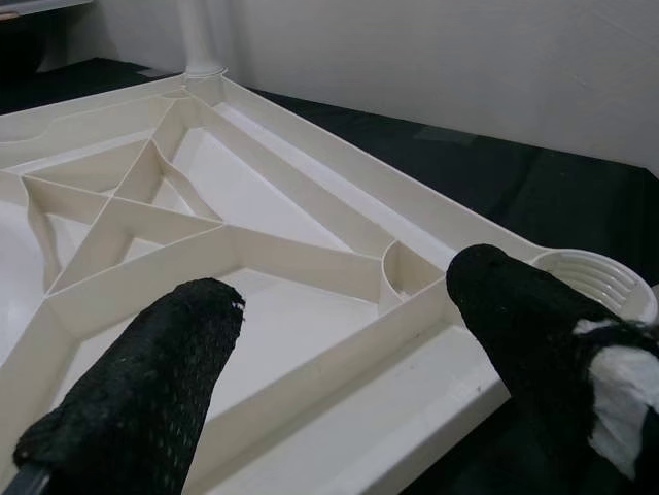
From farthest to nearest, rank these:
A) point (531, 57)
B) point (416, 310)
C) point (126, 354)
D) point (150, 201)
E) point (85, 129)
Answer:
point (85, 129) > point (531, 57) > point (150, 201) > point (416, 310) > point (126, 354)

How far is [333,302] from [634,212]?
0.242 m

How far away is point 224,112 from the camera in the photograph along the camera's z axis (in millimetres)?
466

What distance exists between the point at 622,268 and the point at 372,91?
0.340 metres

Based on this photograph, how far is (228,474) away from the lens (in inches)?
6.23

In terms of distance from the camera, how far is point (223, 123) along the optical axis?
1.318 feet

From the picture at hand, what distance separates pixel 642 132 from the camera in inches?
13.87

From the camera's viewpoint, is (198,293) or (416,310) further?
(416,310)

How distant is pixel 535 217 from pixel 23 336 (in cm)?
31.8

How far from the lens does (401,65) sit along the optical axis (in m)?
0.434

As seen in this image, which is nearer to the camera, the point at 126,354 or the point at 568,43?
the point at 126,354

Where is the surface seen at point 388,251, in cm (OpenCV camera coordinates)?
(2.8, 0.3, 22.7)

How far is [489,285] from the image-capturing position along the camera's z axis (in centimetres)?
8.4

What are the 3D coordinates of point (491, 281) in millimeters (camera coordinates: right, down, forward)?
(31, 7, 84)

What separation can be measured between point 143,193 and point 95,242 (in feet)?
0.236

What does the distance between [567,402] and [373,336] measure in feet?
0.407

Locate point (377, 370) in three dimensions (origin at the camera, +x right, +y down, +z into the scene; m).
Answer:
(0.019, 0.057, 0.192)

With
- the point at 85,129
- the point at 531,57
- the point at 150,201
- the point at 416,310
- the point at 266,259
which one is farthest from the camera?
the point at 85,129

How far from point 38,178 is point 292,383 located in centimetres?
26.9

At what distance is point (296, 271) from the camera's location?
0.813ft

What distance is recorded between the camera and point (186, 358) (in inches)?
2.82

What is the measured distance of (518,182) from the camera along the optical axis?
350mm
